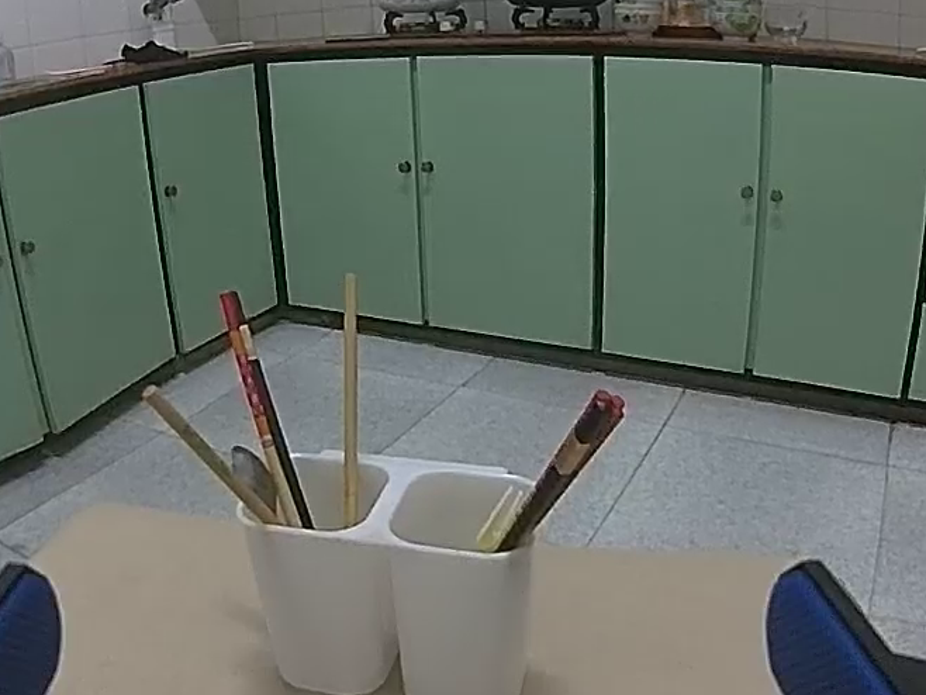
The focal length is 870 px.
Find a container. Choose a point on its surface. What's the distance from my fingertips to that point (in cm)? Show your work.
Where the fingertips would meet: at (421, 575), depth ≈ 12.9 cm
Container: at (462, 605), depth ≈ 40.5 cm
Forward = object depth - fingertip depth = 40.5 - 12.9 = 27.6 cm
Right of the fingertips ≈ 2.2 cm
Down from the fingertips ≈ 9.3 cm
Straight-line distance = √(forward² + right² + down²) = √(27.6² + 2.2² + 9.3²) = 29.2 cm
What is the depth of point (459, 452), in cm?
172.9
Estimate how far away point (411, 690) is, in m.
0.45
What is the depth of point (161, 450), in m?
1.80
